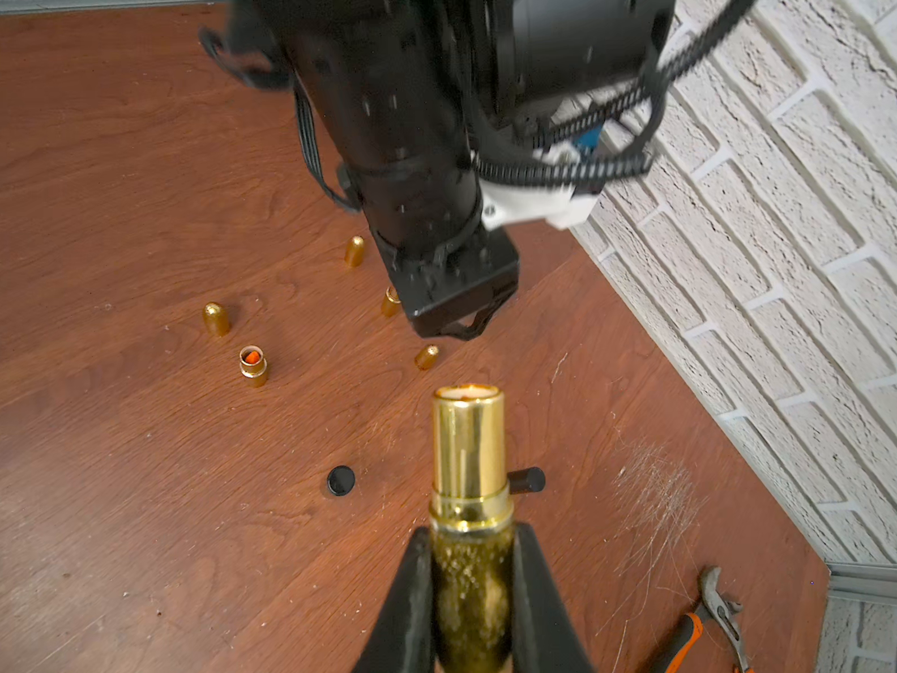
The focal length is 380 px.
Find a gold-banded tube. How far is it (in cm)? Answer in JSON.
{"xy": [472, 501], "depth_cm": 7.4}
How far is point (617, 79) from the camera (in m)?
0.14
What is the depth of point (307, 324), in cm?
38.4
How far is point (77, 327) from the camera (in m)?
0.31
